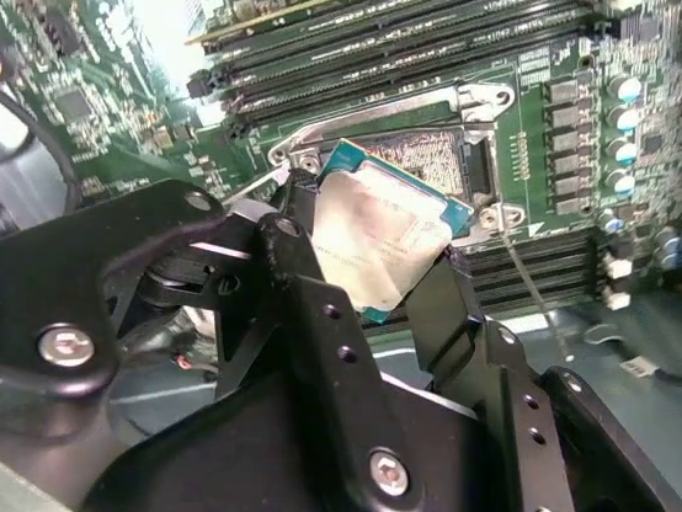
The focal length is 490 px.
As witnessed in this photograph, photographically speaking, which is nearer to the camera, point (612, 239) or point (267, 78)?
point (267, 78)

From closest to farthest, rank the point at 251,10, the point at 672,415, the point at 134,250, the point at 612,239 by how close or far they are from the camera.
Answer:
the point at 134,250 < the point at 251,10 < the point at 672,415 < the point at 612,239

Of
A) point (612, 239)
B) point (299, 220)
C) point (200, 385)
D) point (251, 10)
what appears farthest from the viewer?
point (200, 385)

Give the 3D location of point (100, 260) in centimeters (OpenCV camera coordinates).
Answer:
(-3.7, 0.1, 7.5)

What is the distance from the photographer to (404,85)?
19.0 centimetres

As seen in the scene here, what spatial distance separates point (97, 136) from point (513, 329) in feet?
0.725

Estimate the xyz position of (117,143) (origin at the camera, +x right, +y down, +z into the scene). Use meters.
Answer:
(-0.096, -0.048, 0.209)

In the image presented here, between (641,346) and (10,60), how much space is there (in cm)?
29.7

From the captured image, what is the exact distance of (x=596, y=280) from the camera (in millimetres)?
234

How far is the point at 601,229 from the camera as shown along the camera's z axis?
0.224 meters

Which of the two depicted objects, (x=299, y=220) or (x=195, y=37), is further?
(x=195, y=37)

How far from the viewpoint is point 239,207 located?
0.399ft

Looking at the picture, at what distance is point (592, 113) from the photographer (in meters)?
0.197

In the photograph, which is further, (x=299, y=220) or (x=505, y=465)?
(x=299, y=220)

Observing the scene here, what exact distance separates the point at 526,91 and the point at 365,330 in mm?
137

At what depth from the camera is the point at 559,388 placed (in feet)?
0.359

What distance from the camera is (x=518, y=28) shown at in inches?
7.03

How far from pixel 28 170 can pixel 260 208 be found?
16.9cm

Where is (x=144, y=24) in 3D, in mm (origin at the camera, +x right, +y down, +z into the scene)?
(-73, -87, 182)

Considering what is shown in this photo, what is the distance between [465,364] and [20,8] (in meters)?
0.200

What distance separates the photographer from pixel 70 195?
0.665 feet

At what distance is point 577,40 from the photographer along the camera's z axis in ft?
0.594
